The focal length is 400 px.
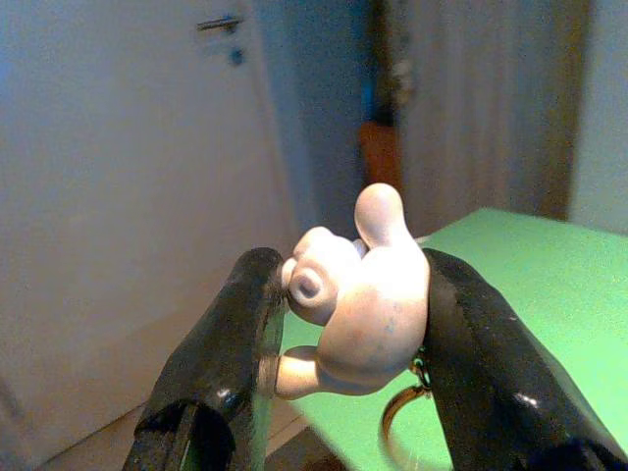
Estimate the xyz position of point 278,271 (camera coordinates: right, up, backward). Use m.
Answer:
(-0.008, -0.008, -0.087)

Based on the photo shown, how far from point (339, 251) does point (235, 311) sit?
0.027 meters

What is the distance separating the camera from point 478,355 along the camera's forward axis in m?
0.063

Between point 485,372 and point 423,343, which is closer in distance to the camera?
point 485,372

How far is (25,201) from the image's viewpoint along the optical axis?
834 mm

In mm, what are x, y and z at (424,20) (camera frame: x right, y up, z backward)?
(244, 488, -905)

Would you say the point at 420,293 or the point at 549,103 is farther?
the point at 549,103

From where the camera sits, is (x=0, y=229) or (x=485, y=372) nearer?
(x=485, y=372)

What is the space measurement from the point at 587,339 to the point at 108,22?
1022mm

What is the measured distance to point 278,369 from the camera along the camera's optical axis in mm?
89

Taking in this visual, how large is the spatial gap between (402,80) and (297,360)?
3.396 feet

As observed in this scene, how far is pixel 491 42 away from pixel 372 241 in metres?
0.922

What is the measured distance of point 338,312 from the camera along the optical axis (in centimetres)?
8.2

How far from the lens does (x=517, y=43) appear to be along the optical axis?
2.659 ft

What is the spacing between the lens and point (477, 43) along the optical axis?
33.49 inches

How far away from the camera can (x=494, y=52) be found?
32.99 inches

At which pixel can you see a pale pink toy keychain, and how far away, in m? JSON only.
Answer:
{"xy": [352, 293], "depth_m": 0.081}

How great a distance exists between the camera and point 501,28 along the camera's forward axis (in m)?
0.816
